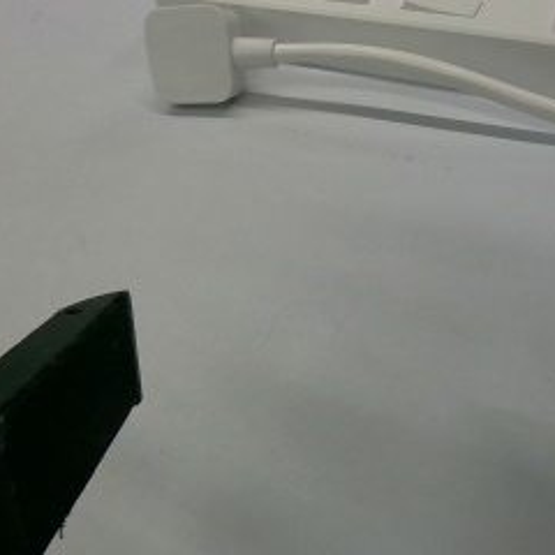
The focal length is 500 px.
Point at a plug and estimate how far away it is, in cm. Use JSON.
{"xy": [200, 54], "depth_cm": 19.7}
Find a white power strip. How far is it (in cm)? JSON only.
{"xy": [549, 56], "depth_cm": 17.9}
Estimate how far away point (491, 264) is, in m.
0.15
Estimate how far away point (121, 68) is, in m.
0.24
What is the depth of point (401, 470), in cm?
11.5
